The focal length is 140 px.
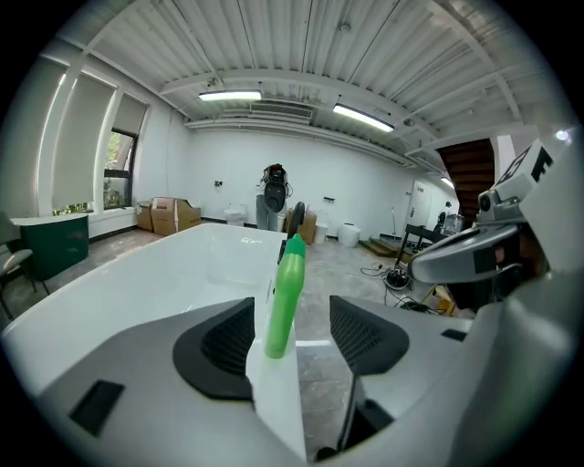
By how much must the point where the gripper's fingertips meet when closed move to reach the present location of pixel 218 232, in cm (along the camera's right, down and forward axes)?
(-60.2, -6.1, 94.3)

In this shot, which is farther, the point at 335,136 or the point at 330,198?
the point at 330,198

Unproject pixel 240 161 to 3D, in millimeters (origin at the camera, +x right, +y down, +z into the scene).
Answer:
(-1233, -1737, 3030)

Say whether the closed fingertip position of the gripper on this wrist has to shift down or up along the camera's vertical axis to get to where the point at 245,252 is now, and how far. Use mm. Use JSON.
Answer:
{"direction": "down", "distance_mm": 100}

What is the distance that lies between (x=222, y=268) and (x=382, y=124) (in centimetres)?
309.9

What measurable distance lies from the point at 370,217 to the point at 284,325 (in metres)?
4.00

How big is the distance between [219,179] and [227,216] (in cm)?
120.2

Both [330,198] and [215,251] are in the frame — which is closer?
[215,251]

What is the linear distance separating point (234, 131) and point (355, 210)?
370.7cm

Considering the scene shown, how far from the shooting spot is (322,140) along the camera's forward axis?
9.575 ft

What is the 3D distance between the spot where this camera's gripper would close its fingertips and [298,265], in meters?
0.07

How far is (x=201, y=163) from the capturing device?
9.721ft

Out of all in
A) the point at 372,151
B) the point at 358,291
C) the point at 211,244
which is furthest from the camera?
the point at 372,151

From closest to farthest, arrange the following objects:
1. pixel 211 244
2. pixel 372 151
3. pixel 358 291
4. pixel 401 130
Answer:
pixel 211 244
pixel 358 291
pixel 401 130
pixel 372 151

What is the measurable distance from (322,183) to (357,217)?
1.30 metres

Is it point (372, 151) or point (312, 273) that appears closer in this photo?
point (312, 273)

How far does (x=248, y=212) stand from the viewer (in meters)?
3.34

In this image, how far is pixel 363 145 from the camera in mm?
2674

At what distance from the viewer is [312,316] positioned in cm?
97.8

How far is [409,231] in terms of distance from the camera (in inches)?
79.03

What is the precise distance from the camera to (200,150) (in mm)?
2873

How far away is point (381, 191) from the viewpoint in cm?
332.6

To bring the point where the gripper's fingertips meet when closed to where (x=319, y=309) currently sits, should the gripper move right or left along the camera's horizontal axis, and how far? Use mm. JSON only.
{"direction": "right", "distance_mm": 234}

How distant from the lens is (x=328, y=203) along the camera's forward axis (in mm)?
3362

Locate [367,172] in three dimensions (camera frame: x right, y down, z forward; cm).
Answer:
(199.9, -158.8, 319.2)

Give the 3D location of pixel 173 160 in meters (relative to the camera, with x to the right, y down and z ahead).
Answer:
(-2.770, -1.729, 2.443)

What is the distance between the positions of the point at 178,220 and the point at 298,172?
2692 mm
